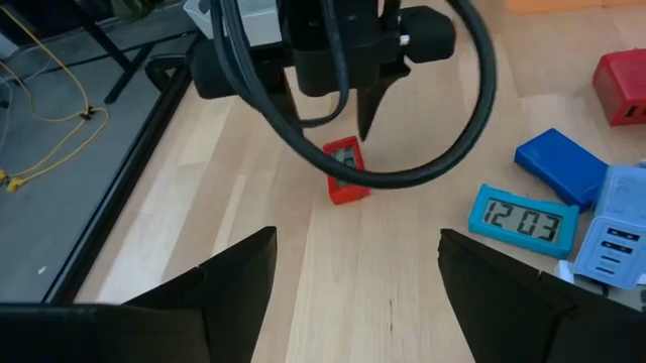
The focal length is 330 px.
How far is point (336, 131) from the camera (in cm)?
34.7
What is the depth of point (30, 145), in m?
2.480
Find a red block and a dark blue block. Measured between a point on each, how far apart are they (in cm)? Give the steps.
Red block: at (624, 86), depth ≈ 24.3 cm
Dark blue block: at (560, 165), depth ≈ 23.4 cm
Gap in the image plane ≈ 8.1 cm
Depth gap = 24.3 - 23.4 = 0.9 cm
Straight-line distance = √(gap in the image plane² + depth gap²) = √(8.1² + 0.9²) = 8.1 cm
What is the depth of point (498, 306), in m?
0.075
